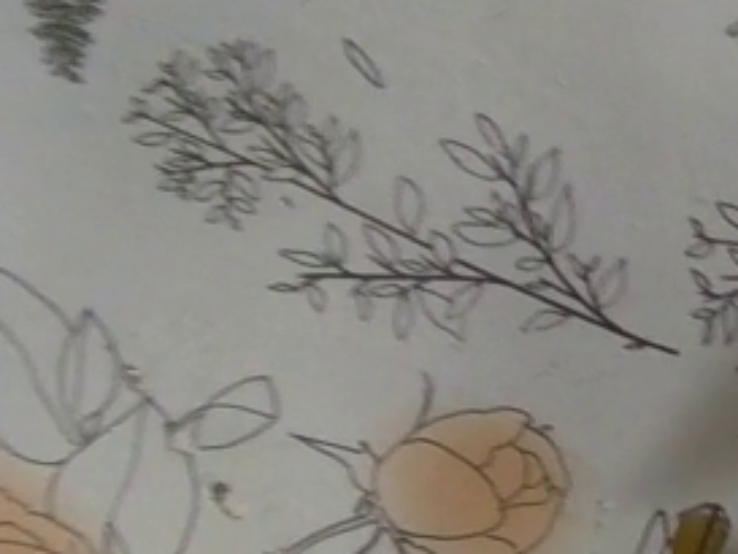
Question: How far from the spot at pixel (x=682, y=441) is the spot at pixel (x=409, y=195)?
A) 0.9 cm B) 7.6 cm C) 1.8 cm D) 3.7 cm
Answer: D) 3.7 cm

Question: Let me know the depth of the spot at pixel (x=682, y=112).
A) 10.1 cm B) 2.4 cm C) 5.0 cm D) 20.6 cm
Answer: A) 10.1 cm

Question: How far away does the spot at pixel (x=263, y=333) sit from the point where this was shot?
A) 52.7 cm B) 5.0 cm C) 11.0 cm D) 24.1 cm
Answer: C) 11.0 cm

Question: Checking: how far is the spot at pixel (x=682, y=441) from my camera right now?
A) 10.1 cm B) 19.5 cm
Answer: A) 10.1 cm

Question: How far away from the viewer does the spot at pixel (x=409, y=195) sit?
A) 4.2 cm B) 6.7 cm C) 10.7 cm
Answer: C) 10.7 cm

